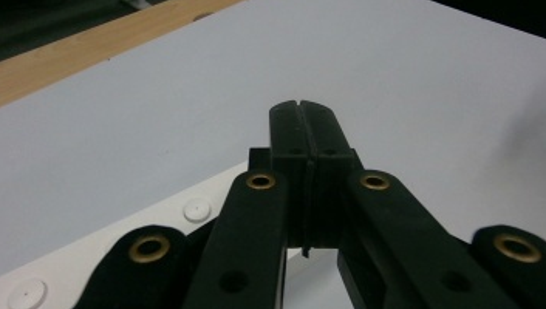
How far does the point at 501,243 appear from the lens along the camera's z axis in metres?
0.06

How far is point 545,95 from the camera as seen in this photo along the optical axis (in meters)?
0.34

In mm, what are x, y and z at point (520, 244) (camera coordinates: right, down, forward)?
(45, 16, 61)

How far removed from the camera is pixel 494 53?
1.291 feet

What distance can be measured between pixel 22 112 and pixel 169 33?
170 mm

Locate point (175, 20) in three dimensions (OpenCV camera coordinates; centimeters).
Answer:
(-12.0, -16.5, 40.8)

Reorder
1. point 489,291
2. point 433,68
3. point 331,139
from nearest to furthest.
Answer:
point 489,291
point 331,139
point 433,68

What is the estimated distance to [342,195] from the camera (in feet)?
0.27

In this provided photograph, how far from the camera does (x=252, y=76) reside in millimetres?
332

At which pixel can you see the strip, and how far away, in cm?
(75, 263), 16.4 cm

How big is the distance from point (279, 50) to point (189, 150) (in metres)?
0.17

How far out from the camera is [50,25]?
1549 millimetres

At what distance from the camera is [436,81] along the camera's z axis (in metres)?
0.35

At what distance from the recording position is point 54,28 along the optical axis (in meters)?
1.53

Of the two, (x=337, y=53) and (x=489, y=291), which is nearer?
(x=489, y=291)

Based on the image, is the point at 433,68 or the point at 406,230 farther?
the point at 433,68

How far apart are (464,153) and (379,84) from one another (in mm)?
106

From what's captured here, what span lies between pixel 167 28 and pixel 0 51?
1.44 m
